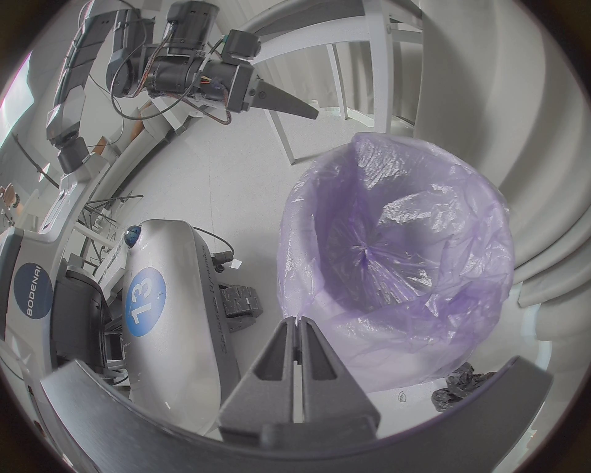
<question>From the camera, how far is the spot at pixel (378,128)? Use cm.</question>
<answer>Estimated at 22.7 cm.</answer>
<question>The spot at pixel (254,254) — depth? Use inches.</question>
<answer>I'd say 16.7 in.</answer>
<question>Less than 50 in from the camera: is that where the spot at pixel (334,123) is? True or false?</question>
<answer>True.</answer>
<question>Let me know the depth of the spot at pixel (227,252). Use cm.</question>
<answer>It's roughly 35.5 cm from the lens.</answer>
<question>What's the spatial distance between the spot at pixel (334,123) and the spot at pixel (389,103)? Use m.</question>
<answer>~0.533 m</answer>
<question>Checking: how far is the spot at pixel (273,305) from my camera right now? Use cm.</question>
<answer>Roughly 34.4 cm from the viewpoint.</answer>
